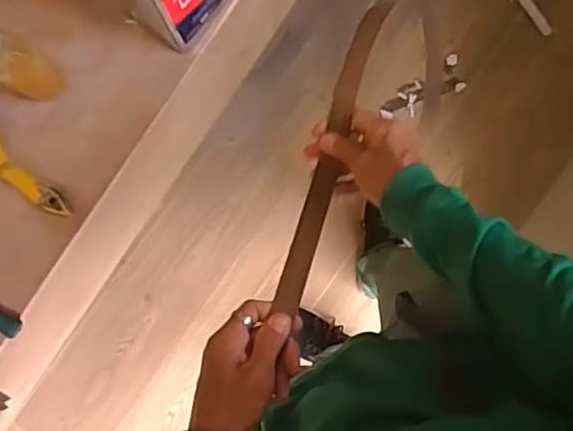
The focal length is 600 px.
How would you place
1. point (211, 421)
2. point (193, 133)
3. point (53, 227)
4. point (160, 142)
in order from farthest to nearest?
point (193, 133) → point (160, 142) → point (53, 227) → point (211, 421)

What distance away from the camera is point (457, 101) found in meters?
1.420

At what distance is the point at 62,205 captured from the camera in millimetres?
759

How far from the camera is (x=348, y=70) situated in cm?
56.1

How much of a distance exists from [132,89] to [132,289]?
70.3 cm

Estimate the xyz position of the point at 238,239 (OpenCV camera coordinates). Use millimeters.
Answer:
(-112, 56, 1418)

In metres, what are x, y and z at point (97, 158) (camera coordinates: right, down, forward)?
(-0.241, -0.072, 0.775)

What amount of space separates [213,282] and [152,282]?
141 millimetres

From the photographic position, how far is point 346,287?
1400mm

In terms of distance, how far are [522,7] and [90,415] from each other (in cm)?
137.5

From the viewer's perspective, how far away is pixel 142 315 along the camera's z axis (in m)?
1.386

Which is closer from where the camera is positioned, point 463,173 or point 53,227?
point 53,227

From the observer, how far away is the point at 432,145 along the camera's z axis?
1406 millimetres

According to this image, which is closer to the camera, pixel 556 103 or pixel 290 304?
pixel 290 304

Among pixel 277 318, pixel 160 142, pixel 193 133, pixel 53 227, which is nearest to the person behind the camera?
pixel 277 318

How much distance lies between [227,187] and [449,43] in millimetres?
620

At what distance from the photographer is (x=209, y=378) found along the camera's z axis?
469 mm

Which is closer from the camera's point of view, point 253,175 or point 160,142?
point 160,142

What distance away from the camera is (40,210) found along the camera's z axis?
758mm

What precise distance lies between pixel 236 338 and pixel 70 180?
1.293 feet

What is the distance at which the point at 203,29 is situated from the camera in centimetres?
76.6

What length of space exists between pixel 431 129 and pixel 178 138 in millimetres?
707

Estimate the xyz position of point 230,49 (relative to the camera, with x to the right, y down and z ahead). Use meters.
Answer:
(-0.081, -0.241, 0.887)
